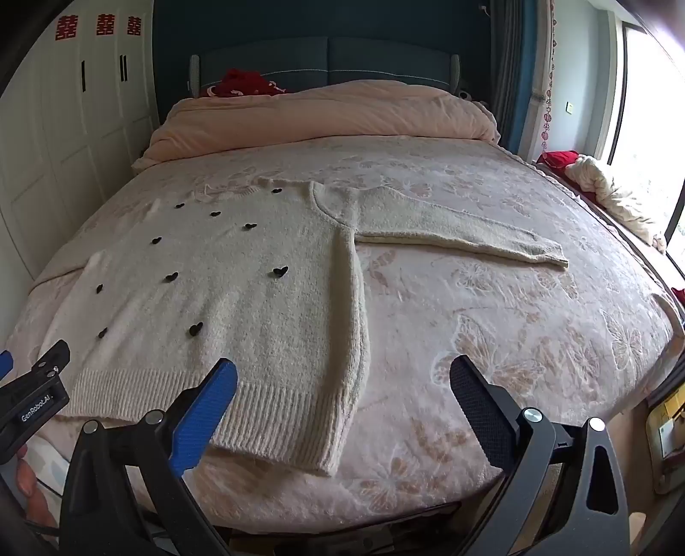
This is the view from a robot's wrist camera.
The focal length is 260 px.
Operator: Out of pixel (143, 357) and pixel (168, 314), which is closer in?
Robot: Pixel (143, 357) is nearer the lens.
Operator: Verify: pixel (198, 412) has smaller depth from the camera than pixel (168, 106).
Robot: Yes.
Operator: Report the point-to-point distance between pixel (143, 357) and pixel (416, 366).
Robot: I get 292 mm.
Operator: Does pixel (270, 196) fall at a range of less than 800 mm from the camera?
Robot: Yes.
